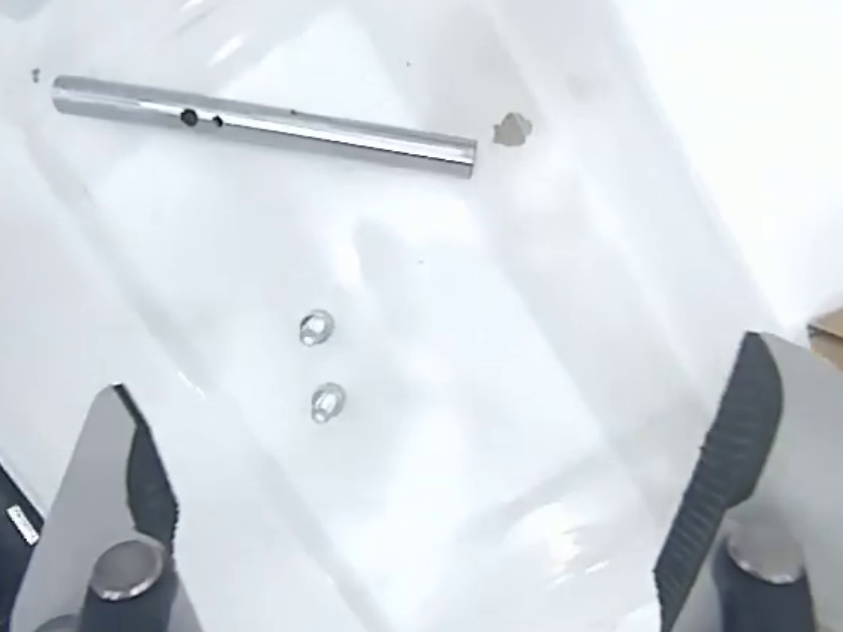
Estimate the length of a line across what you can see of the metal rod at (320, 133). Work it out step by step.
Actual size ≈ 15.9 cm
Edge pixels: (52, 91), (474, 158)
Size in the image = √((474 − 52)² + (158 − 91)²) = 427 px
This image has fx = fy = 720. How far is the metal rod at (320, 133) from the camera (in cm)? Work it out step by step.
Distance = focal length × actual size / size in the image = 720 × 15.9 / 427 = 26.8 cm
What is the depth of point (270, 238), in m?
0.275
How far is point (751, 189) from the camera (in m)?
0.266
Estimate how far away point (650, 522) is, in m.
0.297
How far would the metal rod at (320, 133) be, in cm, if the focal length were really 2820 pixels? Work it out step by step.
Distance = focal length × actual size / size in the image = 2820 × 15.9 / 427 = 105.0 cm
